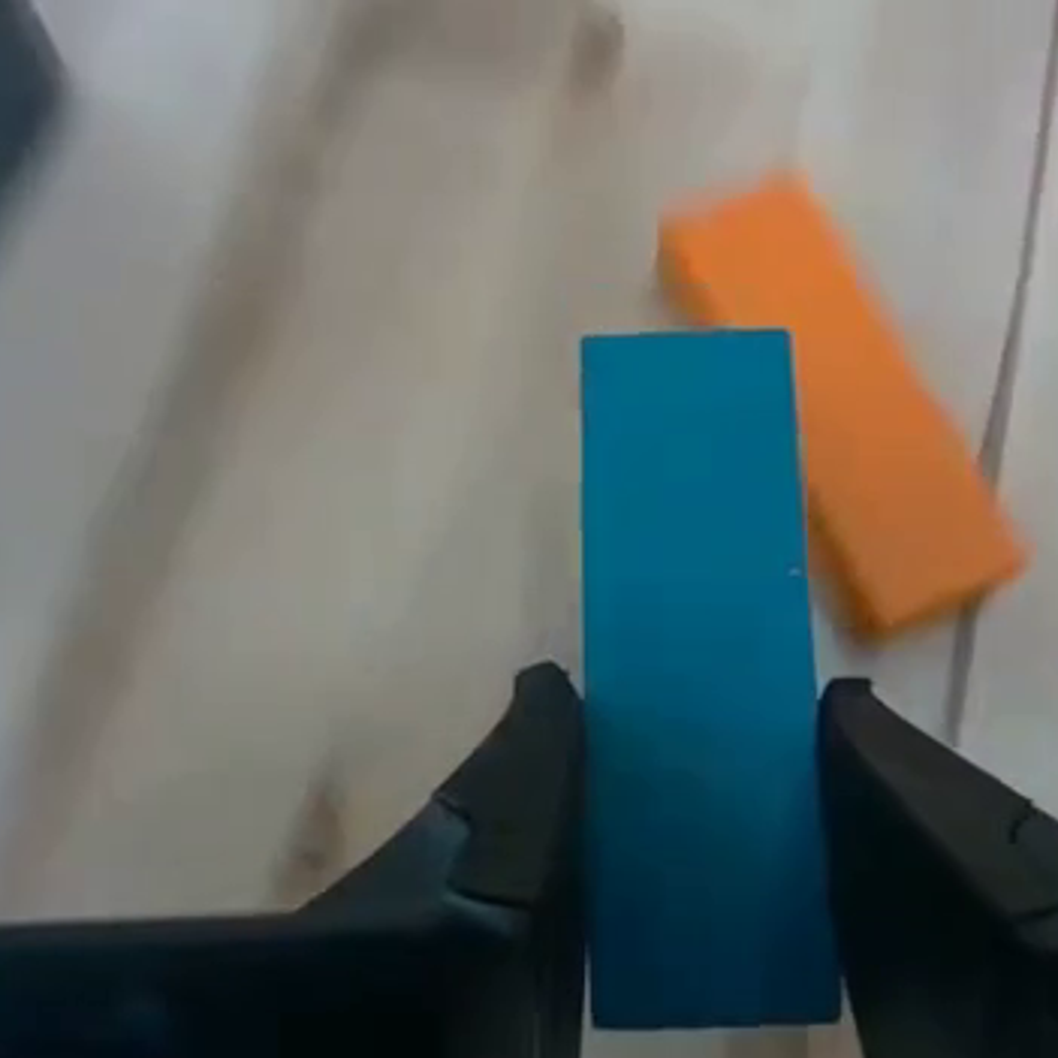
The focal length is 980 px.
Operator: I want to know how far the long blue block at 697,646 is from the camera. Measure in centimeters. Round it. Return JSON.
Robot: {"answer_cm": 10}
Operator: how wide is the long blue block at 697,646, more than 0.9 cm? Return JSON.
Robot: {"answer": true}
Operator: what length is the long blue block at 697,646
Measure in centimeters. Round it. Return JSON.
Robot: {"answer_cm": 7}
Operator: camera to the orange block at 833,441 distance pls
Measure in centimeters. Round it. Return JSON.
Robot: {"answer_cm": 14}
